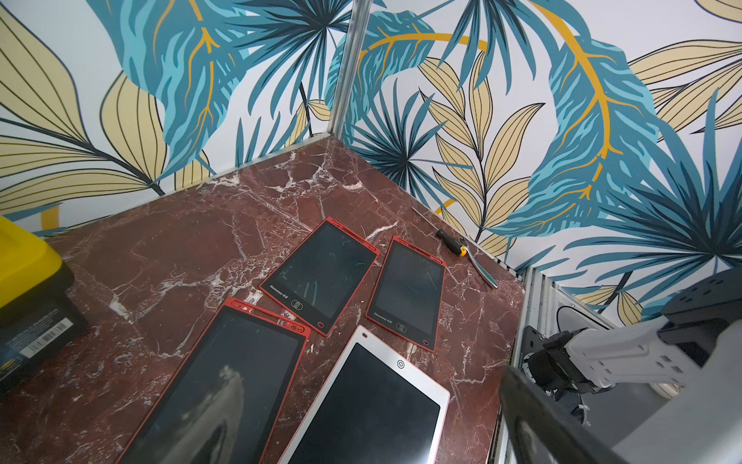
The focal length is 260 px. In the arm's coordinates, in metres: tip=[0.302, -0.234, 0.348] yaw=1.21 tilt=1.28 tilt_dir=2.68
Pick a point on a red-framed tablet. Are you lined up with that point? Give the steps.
Red-framed tablet: at (315, 281)
Where the gripper would land if lowered straight down: below the image
Offset right in the image ~ 0.001 m
Offset up in the image ~ 0.255 m
Image right, in the arm's axes = (cos(yaw), sin(yaw)) = (cos(1.21), sin(1.21)) = (0.353, 0.936)
Image up, in the arm's axes = (-sin(yaw), cos(yaw)) = (-0.936, 0.353)
Move = offset right * image right + offset up * image up = 0.001 * (0.353, 0.936) + 0.255 * (-0.936, 0.353) = (-0.238, 0.091) m
Goal = tip + move = (0.302, -0.234) + (-0.238, 0.091) = (0.064, -0.143) m
Distance to move = sqrt((-0.238)**2 + 0.091**2) = 0.255 m
Lined up (within 0.02 m)? 0.255 >= 0.02, so no
